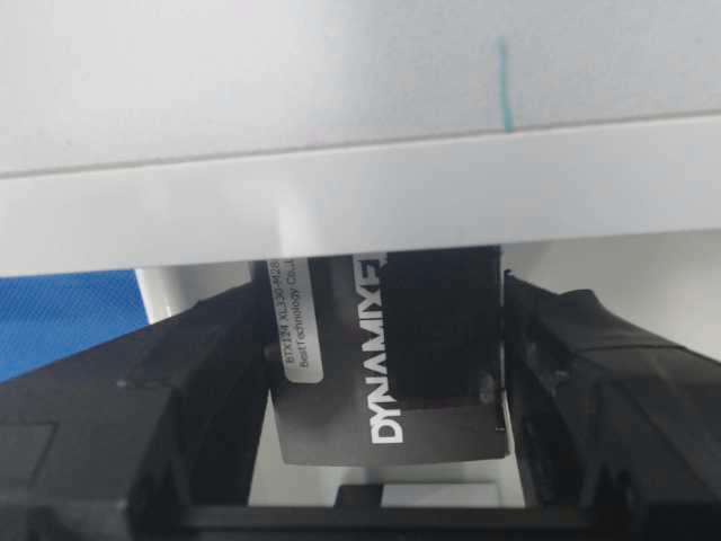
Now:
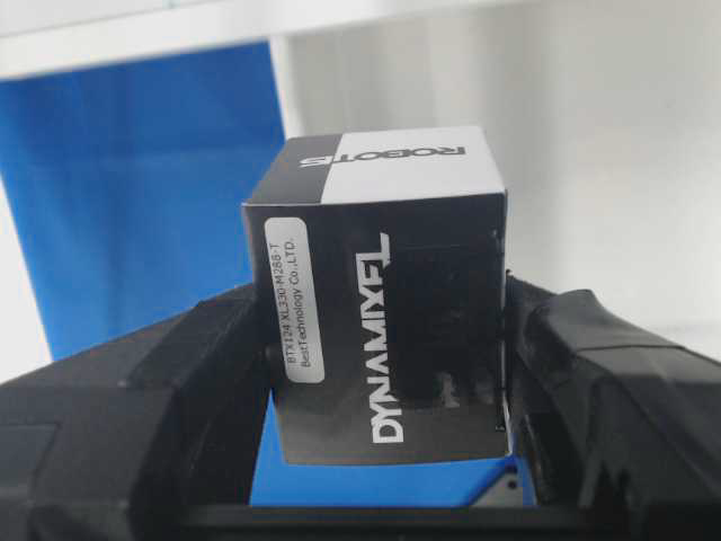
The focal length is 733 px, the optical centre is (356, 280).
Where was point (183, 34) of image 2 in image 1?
out of view
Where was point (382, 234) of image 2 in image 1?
moved
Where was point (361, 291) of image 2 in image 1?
moved
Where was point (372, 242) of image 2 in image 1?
moved
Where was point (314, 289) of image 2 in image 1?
moved
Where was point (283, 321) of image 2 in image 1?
moved
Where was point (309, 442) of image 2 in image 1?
moved
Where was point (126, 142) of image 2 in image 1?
out of view
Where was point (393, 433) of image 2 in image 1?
moved
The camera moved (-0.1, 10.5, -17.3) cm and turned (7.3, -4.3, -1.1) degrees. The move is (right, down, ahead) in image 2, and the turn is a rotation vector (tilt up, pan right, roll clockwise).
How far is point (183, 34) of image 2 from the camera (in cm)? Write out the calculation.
Same point in image 1: out of view, so can't triangulate
Depth ≈ 28.8 cm
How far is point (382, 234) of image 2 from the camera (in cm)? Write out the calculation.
Same point in image 1: it moved, so can't triangulate
Depth ≈ 13.2 cm
